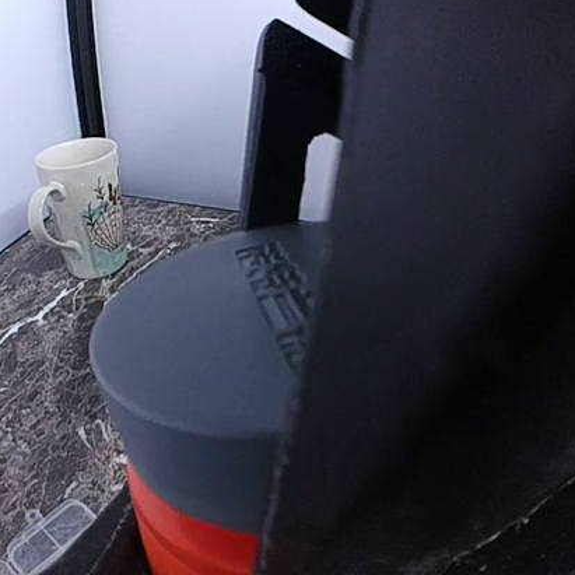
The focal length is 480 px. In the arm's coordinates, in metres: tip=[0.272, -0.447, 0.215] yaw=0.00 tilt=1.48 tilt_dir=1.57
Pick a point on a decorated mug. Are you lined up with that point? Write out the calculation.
Decorated mug: pixel (80, 189)
Going straight down, the gripper lands at: (289, 495)
Error right in the image ≈ -0.201 m
Error up in the image ≈ 0.363 m
Image right, in the arm's axes = (cos(yaw), sin(yaw)) = (cos(0.00), sin(0.00)) = (1.000, 0.000)
Image up, in the arm's axes = (-sin(yaw), cos(yaw)) = (0.000, 1.000)
Move = error right × image right + error up × image up = -0.201 × (1.000, 0.000) + 0.363 × (0.000, 1.000) = (-0.201, 0.363) m
Goal = tip + move = (0.272, -0.447) + (-0.201, 0.363) = (0.071, -0.084) m
Distance to move = √((-0.201)² + 0.363²) = 0.415 m
Lined up (within 0.02 m)? 0.415 ≥ 0.02, so no
